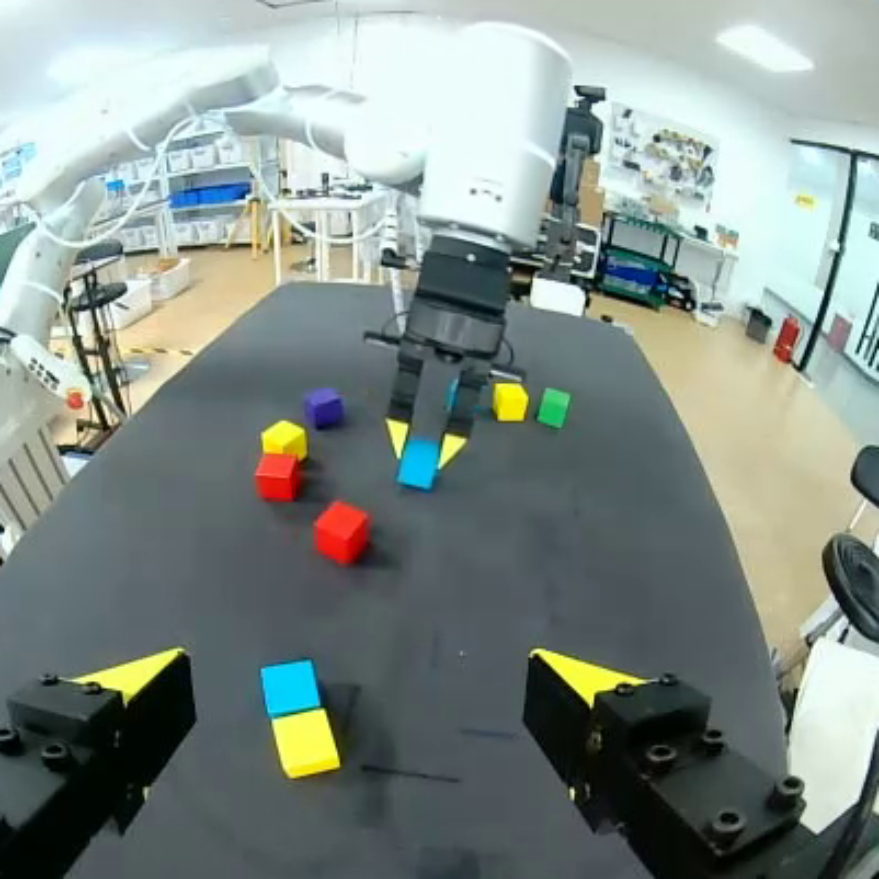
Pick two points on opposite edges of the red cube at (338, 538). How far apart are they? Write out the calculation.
Actual size ≈ 4.1 cm
Opposite edges: (329, 557), (354, 508)
Size in pixels = √((354 - 329)² + (557 - 508)²) = 55 px
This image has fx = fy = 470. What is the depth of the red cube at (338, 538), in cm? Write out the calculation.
Distance from the camera = focal length × actual size / size in pixels = 470 × 4.1 / 55 = 35.0 cm
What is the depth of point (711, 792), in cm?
4.2
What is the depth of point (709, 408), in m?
2.06
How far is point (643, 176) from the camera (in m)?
3.07
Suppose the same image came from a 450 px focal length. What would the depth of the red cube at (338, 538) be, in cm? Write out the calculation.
Distance from the camera = focal length × actual size / size in pixels = 450 × 4.1 / 55 = 33.5 cm
